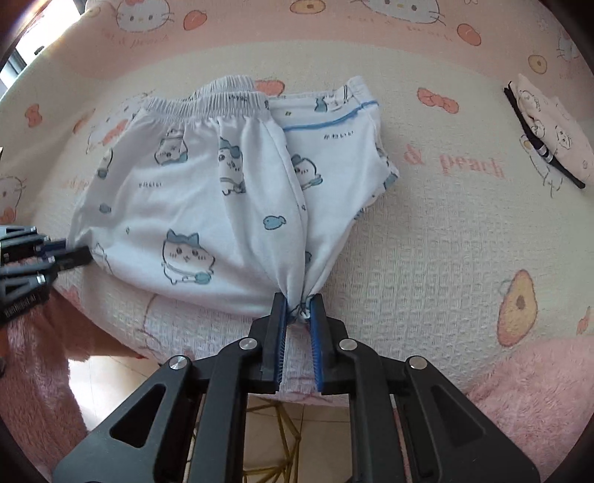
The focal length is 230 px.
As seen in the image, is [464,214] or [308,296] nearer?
[308,296]

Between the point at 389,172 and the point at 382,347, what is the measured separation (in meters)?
0.106

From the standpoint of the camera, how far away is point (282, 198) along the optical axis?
0.385ft

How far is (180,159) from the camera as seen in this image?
0.448 feet

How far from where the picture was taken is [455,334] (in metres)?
0.120

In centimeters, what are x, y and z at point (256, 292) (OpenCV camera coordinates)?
(-1.9, 2.1, 10.9)

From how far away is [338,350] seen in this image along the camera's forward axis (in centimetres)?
7.1

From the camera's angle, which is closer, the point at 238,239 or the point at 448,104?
the point at 238,239

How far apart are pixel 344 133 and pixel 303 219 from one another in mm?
73

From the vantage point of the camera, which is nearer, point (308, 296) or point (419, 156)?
point (308, 296)

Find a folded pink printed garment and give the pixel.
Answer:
[553, 134]

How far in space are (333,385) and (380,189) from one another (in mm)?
103

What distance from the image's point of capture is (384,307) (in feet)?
0.430

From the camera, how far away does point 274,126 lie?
139 millimetres

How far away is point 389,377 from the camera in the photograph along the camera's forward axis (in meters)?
0.061

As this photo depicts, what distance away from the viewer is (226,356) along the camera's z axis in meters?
0.067

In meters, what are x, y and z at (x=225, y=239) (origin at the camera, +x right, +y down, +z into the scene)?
(-0.036, -0.005, 0.113)

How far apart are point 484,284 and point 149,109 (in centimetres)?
30.4
